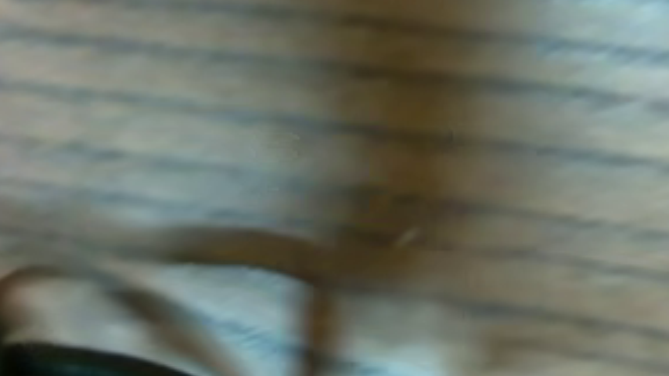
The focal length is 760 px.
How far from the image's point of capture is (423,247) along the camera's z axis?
0.104 meters

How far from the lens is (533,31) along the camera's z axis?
0.096 m

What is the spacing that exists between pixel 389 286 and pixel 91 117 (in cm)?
4.7

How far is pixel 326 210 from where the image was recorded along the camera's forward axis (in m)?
0.105

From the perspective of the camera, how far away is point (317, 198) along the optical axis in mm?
105

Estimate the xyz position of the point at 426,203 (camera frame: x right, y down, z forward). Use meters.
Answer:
(0.013, 0.002, 0.103)

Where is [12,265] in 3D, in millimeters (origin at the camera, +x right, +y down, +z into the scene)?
(-47, 11, 113)

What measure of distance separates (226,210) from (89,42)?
0.094 ft

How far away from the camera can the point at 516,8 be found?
0.095 m

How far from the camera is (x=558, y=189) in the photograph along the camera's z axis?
0.100m

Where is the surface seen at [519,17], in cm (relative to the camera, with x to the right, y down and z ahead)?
(2.4, -2.2, 9.5)

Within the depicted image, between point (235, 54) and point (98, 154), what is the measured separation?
24mm

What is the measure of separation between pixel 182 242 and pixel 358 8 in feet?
0.135

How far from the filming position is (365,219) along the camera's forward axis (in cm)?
10.4

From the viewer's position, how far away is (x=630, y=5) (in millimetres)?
93

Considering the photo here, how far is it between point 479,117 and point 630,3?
2.3 cm

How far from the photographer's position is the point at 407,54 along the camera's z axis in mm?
98

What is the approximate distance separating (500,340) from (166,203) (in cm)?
5.1
